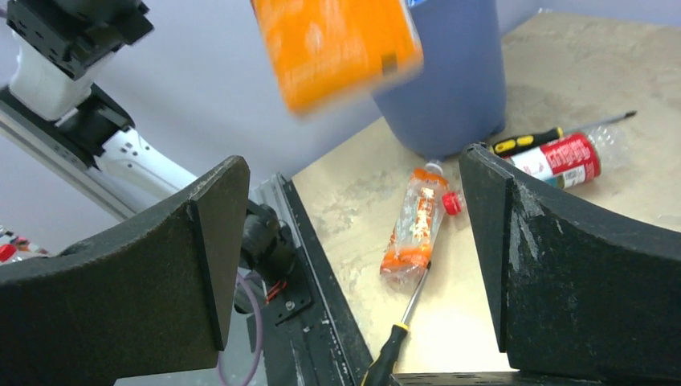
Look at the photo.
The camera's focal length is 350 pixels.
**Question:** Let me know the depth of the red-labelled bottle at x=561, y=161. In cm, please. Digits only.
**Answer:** 38.5

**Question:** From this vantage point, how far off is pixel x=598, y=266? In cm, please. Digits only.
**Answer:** 6.2

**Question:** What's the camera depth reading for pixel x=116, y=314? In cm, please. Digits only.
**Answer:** 7.3

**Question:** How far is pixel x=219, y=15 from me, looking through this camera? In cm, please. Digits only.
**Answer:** 58.9

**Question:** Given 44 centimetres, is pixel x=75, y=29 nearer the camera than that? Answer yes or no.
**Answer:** yes

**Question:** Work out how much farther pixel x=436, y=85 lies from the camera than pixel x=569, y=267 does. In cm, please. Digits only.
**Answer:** 38.4

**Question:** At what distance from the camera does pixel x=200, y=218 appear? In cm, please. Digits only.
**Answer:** 10.4

